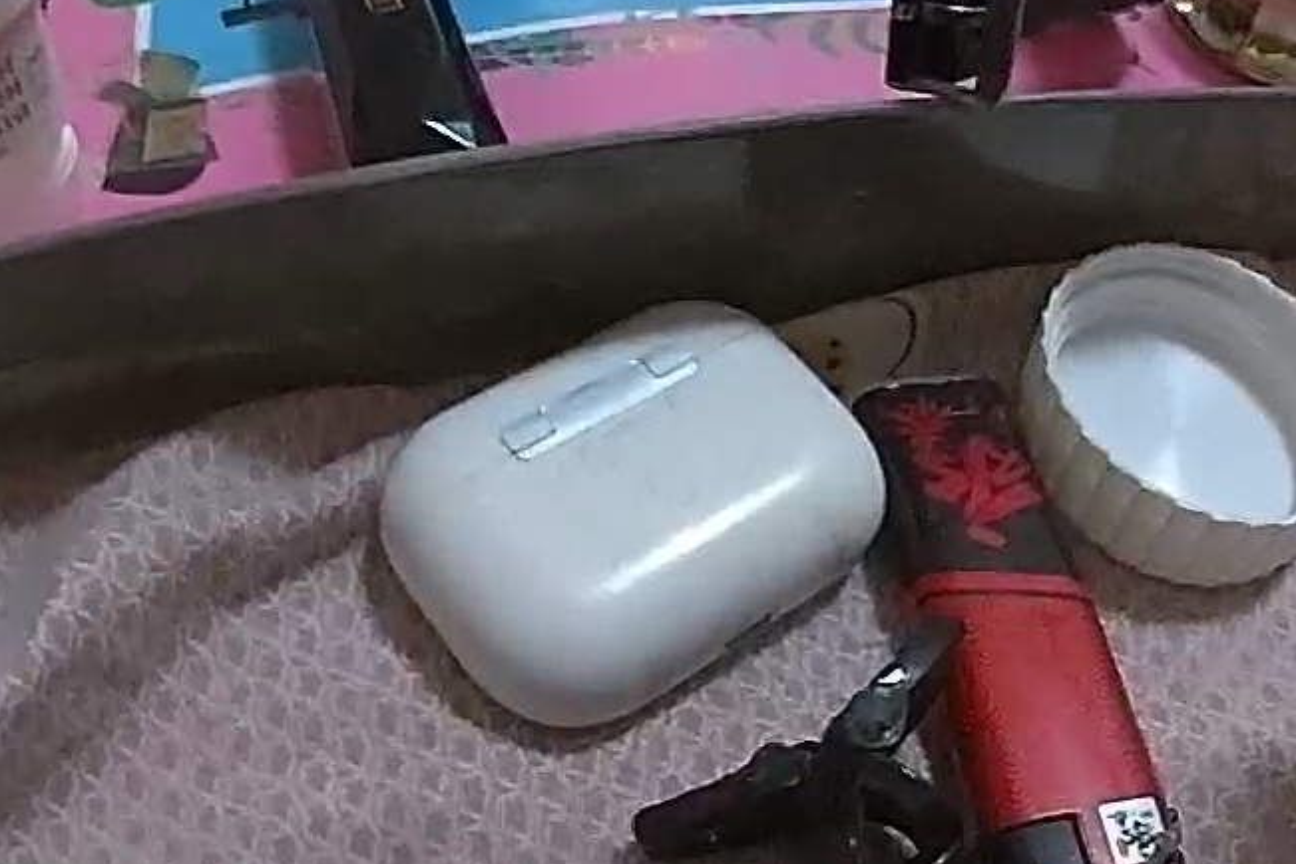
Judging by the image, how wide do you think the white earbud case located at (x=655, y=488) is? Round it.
Best guess: 6 centimeters.
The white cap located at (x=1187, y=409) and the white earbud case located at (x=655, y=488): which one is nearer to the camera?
The white earbud case is the nearer one.
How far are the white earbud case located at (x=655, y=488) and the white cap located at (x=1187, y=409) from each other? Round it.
My estimate is 8 centimeters.
